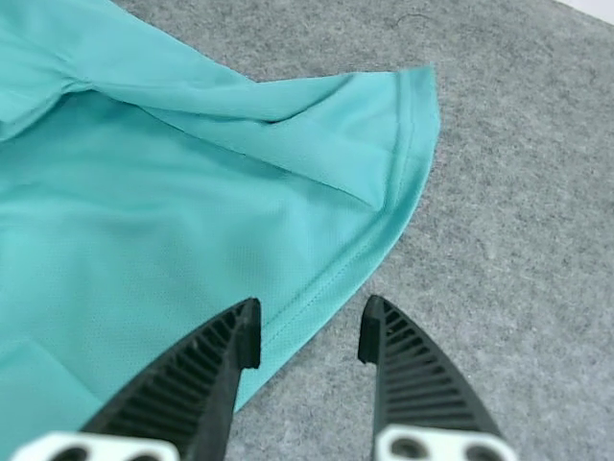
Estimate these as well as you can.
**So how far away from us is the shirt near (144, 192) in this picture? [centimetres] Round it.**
Approximately 21 centimeters

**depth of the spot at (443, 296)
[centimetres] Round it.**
Approximately 21 centimeters

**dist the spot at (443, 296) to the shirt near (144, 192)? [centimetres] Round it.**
Approximately 16 centimeters

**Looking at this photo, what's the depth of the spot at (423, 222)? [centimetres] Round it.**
Approximately 23 centimeters

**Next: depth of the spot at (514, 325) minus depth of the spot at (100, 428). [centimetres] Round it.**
Approximately 13 centimeters

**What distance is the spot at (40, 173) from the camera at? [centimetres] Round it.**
Approximately 21 centimeters

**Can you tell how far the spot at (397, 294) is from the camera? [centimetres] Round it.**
Approximately 21 centimeters

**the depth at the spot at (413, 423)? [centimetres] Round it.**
Approximately 8 centimeters

